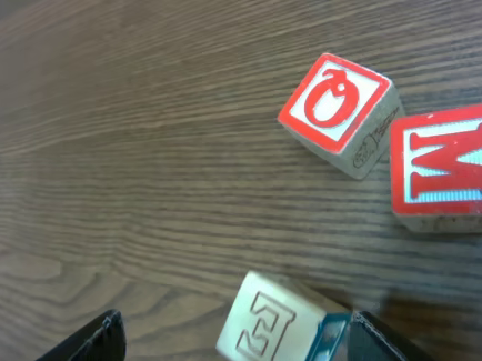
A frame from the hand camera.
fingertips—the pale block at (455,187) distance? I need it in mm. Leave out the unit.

71

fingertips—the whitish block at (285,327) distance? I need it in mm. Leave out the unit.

26

